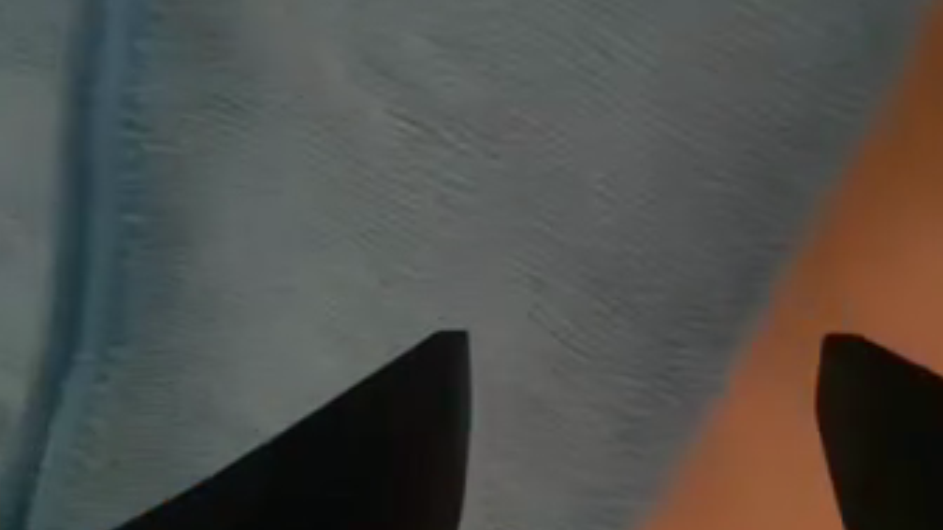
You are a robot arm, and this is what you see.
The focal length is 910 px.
Q: How far apart sideways are the gripper tips and the blue cloth located at (265, 40), and in what direction? Measure in cm.
A: 5.3 centimetres left, roughly.
Q: Camera distance of the blue cloth located at (265, 40)? Measure in cm.
A: It's 12.4 centimetres away.
Q: The blue cloth located at (265, 40) - up or down from the gripper's centerline in the wrist image?
A: Move up in the image.
